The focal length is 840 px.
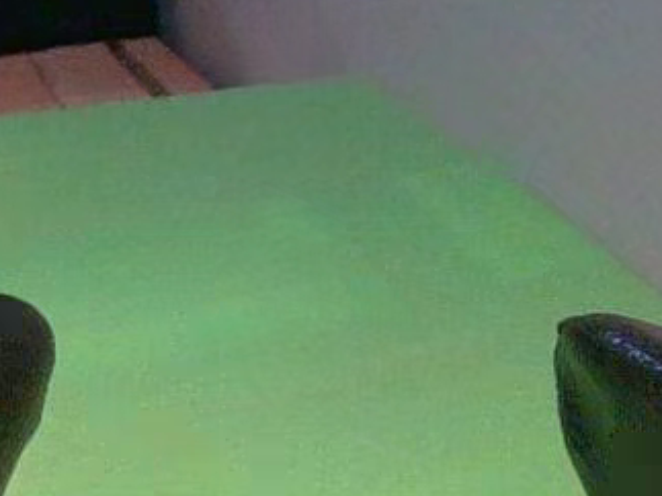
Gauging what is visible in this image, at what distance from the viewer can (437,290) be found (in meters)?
0.460

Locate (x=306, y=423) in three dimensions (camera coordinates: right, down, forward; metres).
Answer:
(-0.011, 0.077, 0.361)

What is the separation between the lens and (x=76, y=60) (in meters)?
0.869

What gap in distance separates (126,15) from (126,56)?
66mm

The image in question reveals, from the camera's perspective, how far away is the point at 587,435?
0.095 meters

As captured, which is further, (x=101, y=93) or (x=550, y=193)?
(x=101, y=93)

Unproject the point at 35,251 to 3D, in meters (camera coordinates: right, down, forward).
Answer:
(-0.162, 0.002, 0.439)

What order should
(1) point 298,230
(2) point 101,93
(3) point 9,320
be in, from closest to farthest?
(3) point 9,320, (1) point 298,230, (2) point 101,93

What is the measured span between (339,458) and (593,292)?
7.94 inches

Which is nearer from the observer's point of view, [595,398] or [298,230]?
[595,398]

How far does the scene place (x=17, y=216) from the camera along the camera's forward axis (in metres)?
0.465

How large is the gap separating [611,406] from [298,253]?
0.384 m

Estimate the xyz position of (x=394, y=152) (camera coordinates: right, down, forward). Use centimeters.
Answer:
(4.3, -6.5, 58.8)

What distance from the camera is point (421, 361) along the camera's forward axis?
408 millimetres

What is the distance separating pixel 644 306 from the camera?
0.472 m

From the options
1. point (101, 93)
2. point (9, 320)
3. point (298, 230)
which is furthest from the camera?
point (101, 93)

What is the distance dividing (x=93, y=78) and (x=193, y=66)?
13.0 cm

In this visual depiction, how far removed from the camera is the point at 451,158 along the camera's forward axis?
23.15 inches

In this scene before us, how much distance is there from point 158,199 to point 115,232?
4.5cm

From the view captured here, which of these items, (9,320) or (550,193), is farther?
(550,193)

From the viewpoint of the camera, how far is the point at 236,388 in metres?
0.373

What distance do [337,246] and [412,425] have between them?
14.1 centimetres

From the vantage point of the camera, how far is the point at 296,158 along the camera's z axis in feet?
1.854
